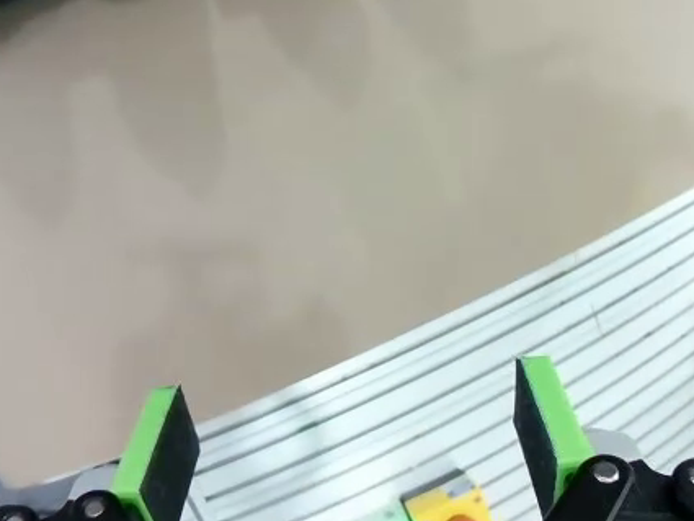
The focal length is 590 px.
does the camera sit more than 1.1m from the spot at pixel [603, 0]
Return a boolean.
false
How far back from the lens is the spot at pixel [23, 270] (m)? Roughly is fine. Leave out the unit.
0.40
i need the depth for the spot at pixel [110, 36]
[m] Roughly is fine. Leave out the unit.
0.41
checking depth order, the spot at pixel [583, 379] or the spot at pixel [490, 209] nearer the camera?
spot at pixel [490, 209]
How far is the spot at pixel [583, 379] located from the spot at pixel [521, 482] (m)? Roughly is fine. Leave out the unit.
0.14
